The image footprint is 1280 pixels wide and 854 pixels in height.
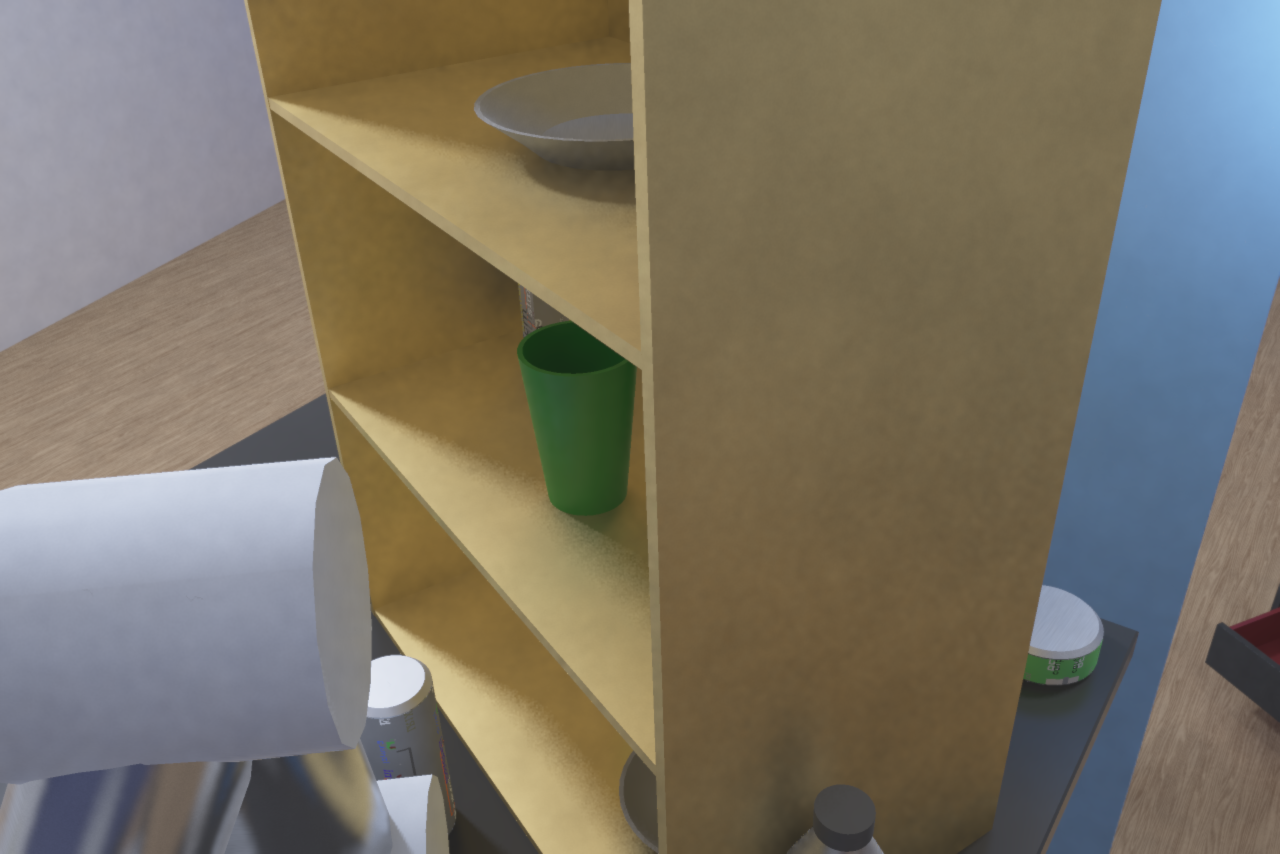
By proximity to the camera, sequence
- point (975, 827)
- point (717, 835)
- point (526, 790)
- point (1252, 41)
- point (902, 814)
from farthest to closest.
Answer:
point (1252, 41), point (526, 790), point (975, 827), point (902, 814), point (717, 835)

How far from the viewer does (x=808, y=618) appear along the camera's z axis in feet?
1.68

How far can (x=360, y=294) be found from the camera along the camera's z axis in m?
0.80

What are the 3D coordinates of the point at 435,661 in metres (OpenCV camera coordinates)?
(-0.162, 0.186, 0.877)

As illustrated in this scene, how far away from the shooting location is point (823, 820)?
0.54m

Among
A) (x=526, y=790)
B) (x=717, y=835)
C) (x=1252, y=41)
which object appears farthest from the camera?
(x=1252, y=41)

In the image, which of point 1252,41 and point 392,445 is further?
point 1252,41

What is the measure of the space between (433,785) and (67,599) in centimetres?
30.6

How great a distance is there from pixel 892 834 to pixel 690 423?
14.45 inches

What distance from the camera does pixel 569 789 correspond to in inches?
30.12

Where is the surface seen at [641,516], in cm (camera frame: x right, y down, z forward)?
(0.1, 5.4, 67.2)

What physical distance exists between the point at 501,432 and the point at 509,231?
11.00 inches

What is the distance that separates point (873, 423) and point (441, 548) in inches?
21.69

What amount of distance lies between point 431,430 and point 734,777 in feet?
1.12

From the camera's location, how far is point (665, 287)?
0.38m

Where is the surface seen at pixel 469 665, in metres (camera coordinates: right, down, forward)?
(-0.134, 0.188, 0.872)

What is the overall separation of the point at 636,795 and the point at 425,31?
20.93 inches

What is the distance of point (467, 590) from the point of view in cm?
95.0

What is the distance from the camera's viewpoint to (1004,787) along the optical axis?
2.506 ft

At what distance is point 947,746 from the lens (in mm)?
646

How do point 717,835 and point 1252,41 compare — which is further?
point 1252,41

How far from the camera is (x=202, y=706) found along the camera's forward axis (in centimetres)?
36.4
